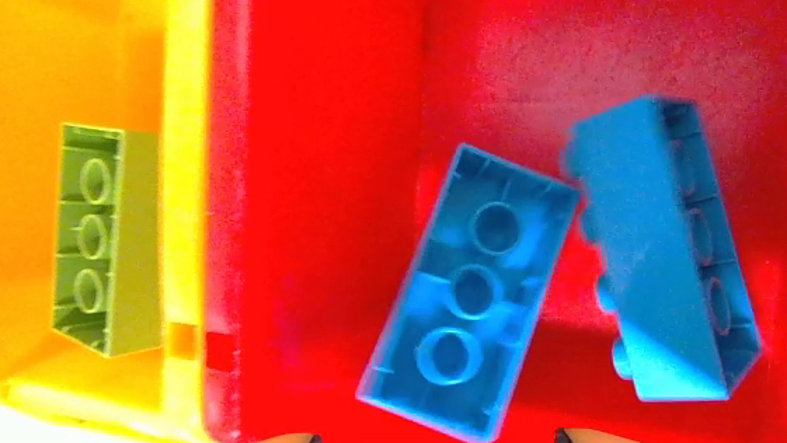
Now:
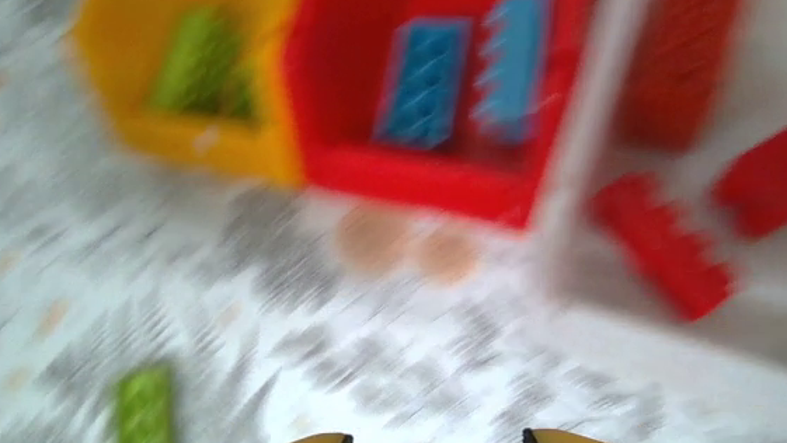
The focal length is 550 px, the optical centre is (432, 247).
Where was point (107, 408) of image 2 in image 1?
out of view
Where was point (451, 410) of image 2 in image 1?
out of view
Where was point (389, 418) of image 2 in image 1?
out of view
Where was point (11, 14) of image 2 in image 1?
out of view
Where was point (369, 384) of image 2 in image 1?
out of view
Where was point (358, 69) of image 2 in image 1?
[362, 298]
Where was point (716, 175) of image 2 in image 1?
out of view
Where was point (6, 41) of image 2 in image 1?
out of view
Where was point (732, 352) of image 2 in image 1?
out of view
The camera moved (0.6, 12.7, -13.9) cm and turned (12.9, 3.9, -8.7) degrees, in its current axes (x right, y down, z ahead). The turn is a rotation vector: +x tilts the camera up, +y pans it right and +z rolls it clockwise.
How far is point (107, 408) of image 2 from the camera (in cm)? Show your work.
Match in image 1: out of view, so can't triangulate
Depth ~ 31.0 cm
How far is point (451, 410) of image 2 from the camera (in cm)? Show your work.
Match in image 1: out of view, so can't triangulate
Depth ~ 25.9 cm
